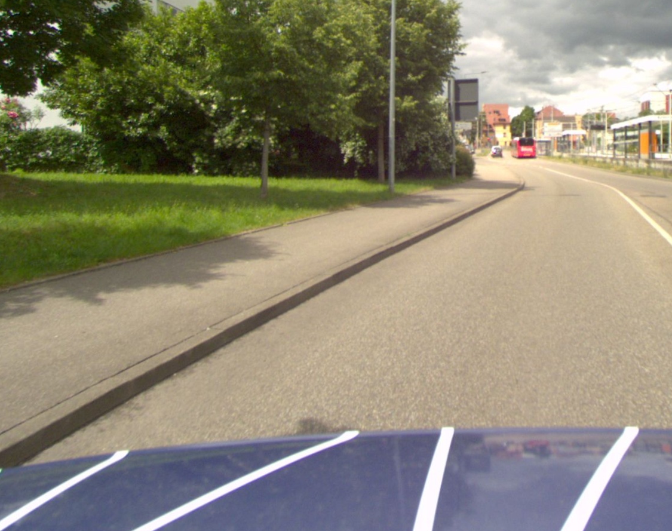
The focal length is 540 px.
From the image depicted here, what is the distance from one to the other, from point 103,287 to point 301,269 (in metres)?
2.23

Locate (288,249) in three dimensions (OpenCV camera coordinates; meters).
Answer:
(-0.66, -0.27, 8.92)

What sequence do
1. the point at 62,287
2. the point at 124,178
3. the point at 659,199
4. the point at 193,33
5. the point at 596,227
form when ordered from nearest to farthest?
the point at 62,287 < the point at 596,227 < the point at 659,199 < the point at 124,178 < the point at 193,33

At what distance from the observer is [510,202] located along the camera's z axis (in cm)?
1592

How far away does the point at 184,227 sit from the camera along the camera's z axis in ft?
32.7

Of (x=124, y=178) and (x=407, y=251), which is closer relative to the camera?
(x=407, y=251)

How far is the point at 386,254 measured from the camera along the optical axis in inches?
333

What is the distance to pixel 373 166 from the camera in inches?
961

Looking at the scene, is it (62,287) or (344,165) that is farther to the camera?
(344,165)

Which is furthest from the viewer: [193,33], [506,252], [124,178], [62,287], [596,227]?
[193,33]

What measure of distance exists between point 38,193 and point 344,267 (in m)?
9.09

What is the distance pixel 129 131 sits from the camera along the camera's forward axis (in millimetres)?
21700

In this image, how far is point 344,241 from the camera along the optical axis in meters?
9.61

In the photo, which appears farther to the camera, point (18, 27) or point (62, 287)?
point (18, 27)

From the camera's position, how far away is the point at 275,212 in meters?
11.9

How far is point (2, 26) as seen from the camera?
15295 millimetres

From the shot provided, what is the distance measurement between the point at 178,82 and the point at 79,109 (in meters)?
4.23

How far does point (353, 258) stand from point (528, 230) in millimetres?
4241

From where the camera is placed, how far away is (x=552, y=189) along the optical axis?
19714 mm

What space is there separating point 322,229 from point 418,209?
377 cm

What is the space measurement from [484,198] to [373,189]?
3840 mm

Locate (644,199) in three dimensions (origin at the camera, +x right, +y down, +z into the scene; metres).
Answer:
(9.20, -1.81, 14.75)

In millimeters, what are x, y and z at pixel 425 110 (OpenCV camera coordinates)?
(3312, -5673, 19361)
